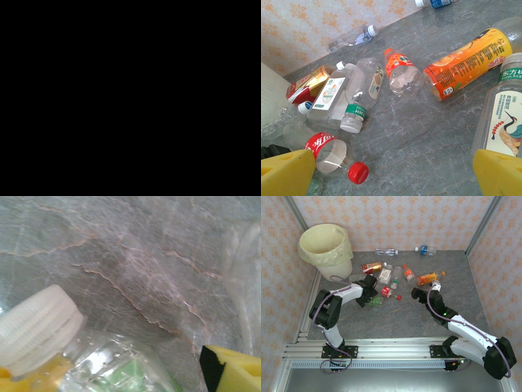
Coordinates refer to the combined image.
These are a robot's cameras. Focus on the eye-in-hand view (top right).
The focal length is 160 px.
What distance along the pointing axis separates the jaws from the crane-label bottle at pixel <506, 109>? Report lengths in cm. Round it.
8
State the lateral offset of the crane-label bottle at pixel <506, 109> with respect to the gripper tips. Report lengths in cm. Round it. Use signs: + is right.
12
